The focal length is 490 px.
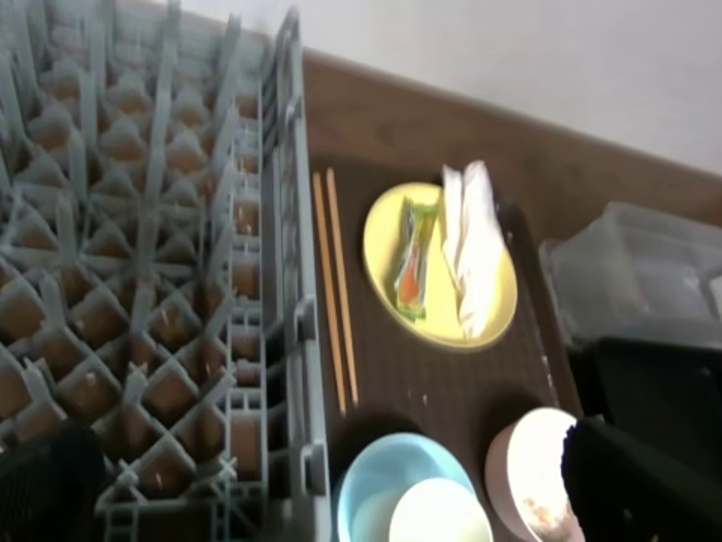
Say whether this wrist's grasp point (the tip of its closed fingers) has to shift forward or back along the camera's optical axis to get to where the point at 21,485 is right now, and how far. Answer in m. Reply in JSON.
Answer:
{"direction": "back", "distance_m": 0.027}

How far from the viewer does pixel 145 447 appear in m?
0.330

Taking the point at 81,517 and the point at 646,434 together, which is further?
the point at 646,434

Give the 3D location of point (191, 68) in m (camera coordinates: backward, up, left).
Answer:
(-0.478, 0.203, 0.170)

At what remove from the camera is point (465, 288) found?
52.5cm

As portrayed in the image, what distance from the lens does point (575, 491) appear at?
0.094m

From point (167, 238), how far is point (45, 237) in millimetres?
89

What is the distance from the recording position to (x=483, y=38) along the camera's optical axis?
60.7cm

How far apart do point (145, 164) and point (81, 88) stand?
8.8 centimetres

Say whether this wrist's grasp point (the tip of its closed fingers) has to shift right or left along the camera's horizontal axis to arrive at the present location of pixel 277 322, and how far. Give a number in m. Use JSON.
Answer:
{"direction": "left", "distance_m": 0.057}

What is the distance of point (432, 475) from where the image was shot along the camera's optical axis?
39.2 centimetres

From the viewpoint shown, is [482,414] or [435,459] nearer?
[435,459]

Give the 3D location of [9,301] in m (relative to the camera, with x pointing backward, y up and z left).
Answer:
(-0.324, -0.022, 0.247)

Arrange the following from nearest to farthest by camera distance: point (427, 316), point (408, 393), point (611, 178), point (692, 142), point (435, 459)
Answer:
point (435, 459) < point (408, 393) < point (427, 316) < point (611, 178) < point (692, 142)

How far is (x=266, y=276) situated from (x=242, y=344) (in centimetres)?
5.9

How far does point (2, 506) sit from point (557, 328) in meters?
0.572

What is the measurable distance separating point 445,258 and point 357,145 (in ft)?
0.531

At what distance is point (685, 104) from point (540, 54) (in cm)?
28.0

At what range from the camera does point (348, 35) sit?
1.905ft

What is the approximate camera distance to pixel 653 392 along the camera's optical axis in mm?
599

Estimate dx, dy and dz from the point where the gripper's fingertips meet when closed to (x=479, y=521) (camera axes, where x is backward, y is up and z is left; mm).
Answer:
(-231, -131, -85)

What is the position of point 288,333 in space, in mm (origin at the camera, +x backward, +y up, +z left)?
(-349, -45, 53)

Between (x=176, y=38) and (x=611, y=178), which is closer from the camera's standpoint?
(x=176, y=38)

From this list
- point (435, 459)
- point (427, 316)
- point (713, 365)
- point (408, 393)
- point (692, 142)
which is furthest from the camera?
point (692, 142)

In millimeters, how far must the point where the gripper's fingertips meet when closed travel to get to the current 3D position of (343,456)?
323

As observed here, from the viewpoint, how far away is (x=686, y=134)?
0.822 meters

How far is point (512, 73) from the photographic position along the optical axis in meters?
0.662
